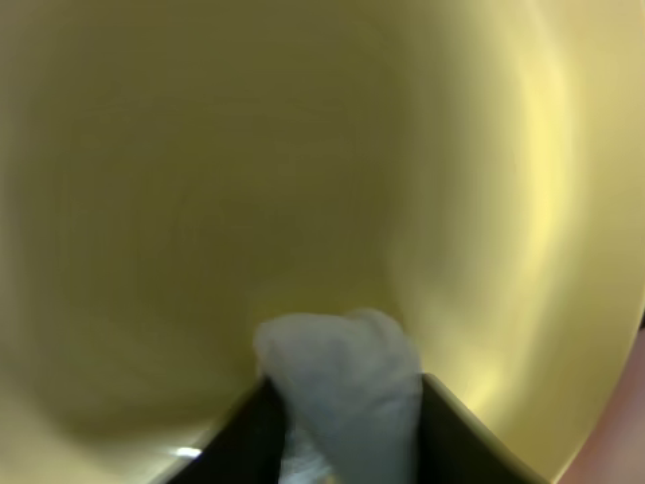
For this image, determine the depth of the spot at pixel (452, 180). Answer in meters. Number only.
0.102
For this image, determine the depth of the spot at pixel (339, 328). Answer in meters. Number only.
0.097
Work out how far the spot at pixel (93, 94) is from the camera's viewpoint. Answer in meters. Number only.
0.080
